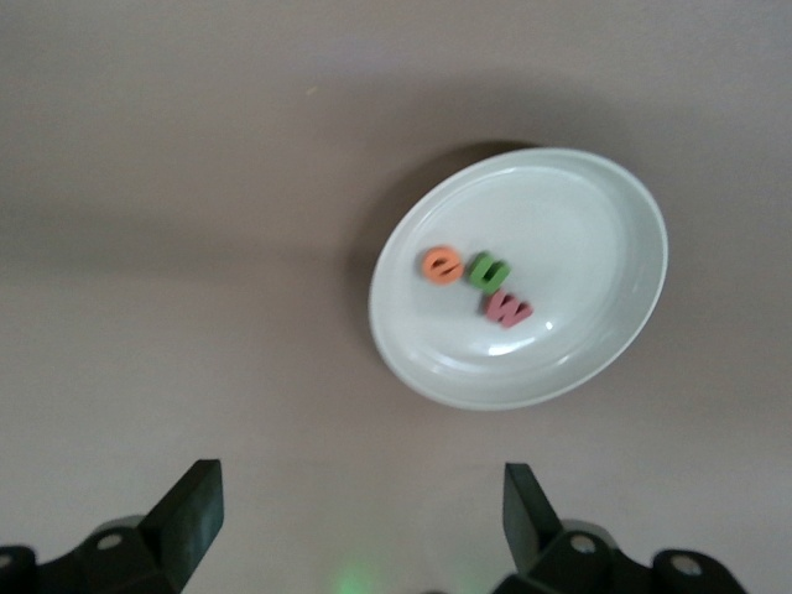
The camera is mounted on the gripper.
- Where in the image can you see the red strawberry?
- not in view
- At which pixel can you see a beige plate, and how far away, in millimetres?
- x=594, y=222, 313 mm
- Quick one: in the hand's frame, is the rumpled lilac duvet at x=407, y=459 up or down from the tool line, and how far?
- no rumpled lilac duvet in this image
